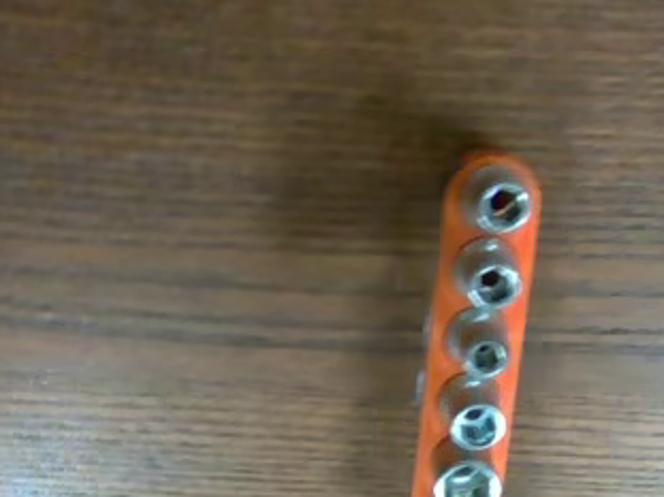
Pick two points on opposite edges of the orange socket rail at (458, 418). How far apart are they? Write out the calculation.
True span ~ 1.7 cm
Edge pixels: (421, 414), (512, 426)
Apparent span = sqrt((512 - 421)**2 + (426 - 414)**2) = 92 px
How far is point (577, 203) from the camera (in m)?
0.128
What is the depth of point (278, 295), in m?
0.134
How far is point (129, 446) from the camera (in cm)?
14.5
